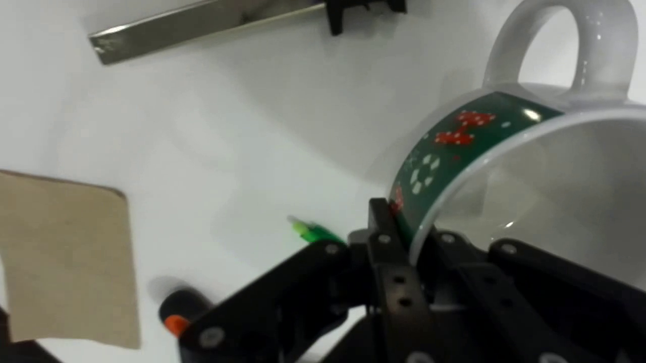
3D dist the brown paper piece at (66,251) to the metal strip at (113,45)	6.8 inches
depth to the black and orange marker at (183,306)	11.1 inches
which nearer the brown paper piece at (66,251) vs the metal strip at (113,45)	the metal strip
